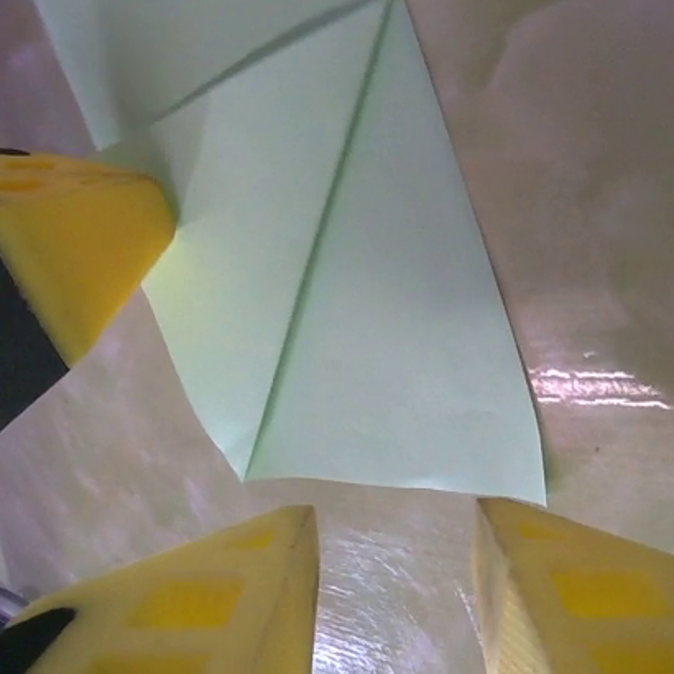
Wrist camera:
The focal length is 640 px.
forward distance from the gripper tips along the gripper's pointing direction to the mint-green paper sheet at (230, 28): 6.9 cm
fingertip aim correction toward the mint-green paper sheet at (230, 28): left by 3.2 cm, up by 6.4 cm
